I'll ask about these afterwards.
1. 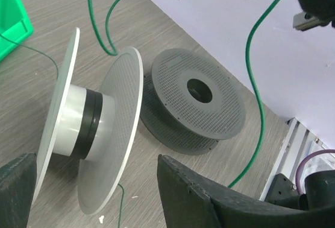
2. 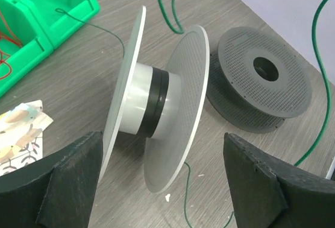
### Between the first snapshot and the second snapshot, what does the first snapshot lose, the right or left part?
left

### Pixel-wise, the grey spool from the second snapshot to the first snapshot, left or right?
left

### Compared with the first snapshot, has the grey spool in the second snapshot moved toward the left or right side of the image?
right

